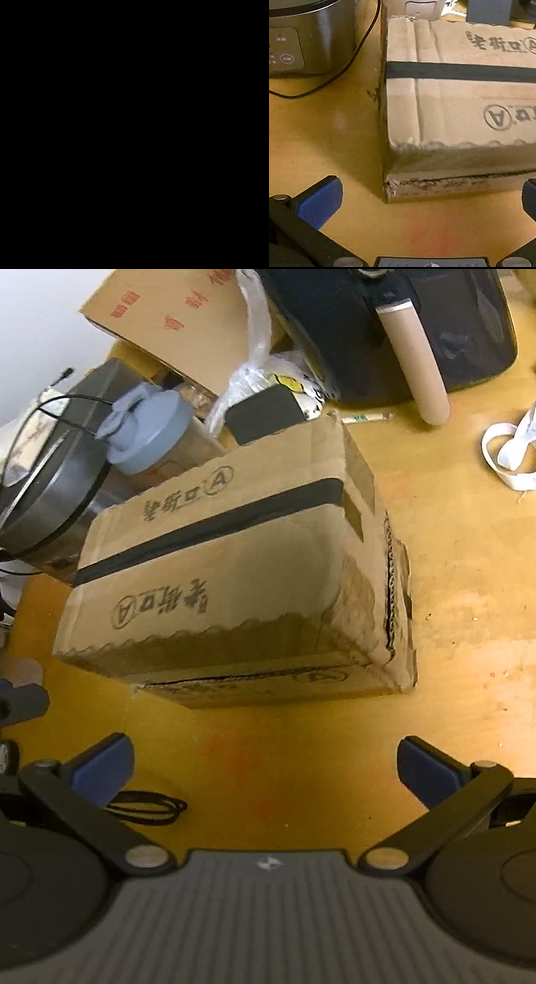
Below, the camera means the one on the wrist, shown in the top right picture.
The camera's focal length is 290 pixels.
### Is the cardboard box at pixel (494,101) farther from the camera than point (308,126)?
No

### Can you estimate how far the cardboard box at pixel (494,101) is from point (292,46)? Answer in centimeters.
Roughly 22.3 cm

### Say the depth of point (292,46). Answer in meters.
Roughly 0.292 m

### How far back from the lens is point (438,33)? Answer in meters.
Roughly 0.238 m

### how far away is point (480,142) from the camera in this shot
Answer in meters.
Roughly 0.194 m

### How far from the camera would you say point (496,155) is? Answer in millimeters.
Roughly 210 mm

